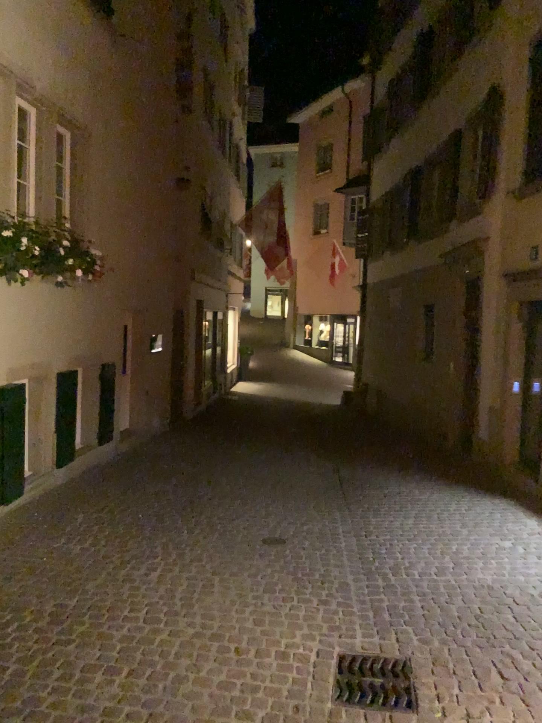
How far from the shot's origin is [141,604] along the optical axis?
142 inches

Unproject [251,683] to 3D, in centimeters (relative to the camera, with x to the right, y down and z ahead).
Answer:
(-9, 159, 289)

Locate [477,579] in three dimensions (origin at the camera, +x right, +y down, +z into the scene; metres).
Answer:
(1.43, 1.56, 4.14)

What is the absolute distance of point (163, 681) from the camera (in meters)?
2.86

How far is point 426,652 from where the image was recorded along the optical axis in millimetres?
3234

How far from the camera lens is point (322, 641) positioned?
10.9ft

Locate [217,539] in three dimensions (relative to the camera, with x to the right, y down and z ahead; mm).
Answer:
(-419, 1482, 4785)

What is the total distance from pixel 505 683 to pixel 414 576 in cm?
123

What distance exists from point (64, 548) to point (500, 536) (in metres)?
3.47

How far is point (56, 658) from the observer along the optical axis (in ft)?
9.75

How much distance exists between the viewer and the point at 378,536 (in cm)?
496

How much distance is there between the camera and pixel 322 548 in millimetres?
4699

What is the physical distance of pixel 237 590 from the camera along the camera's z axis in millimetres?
3877

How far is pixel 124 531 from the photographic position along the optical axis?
490 centimetres
